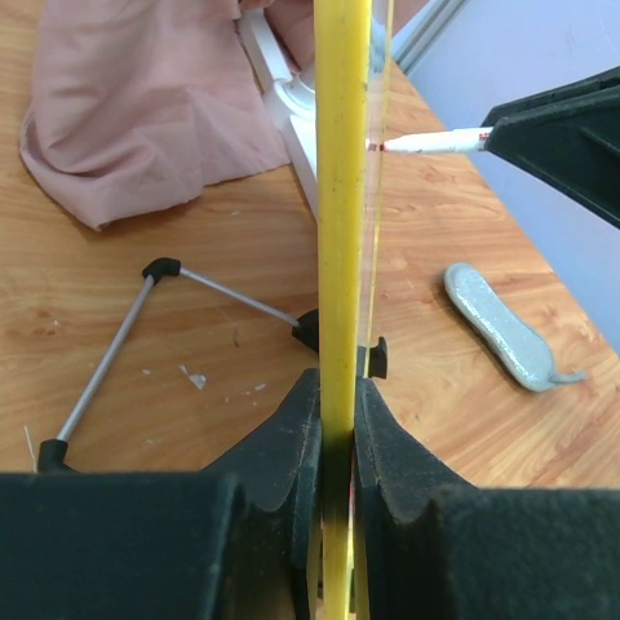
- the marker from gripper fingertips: 13 cm
